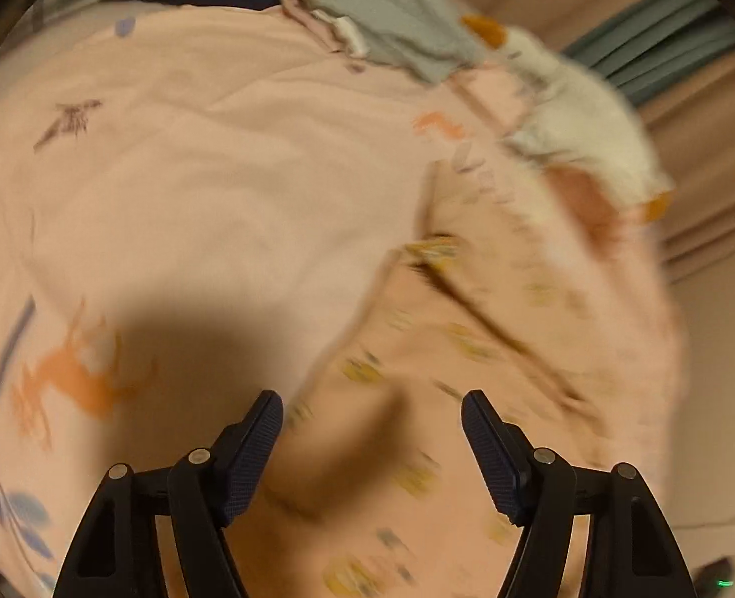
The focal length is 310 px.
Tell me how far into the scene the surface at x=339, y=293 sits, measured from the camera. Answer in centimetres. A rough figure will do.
Around 17 cm.
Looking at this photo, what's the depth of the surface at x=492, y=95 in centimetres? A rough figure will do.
Around 40 cm.
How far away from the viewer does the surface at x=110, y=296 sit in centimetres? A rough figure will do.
Around 11 cm.
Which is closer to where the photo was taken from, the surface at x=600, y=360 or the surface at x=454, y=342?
The surface at x=454, y=342.
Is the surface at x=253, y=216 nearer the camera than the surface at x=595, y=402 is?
Yes.
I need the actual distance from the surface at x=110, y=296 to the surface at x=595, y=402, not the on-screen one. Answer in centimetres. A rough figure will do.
Around 47 cm.
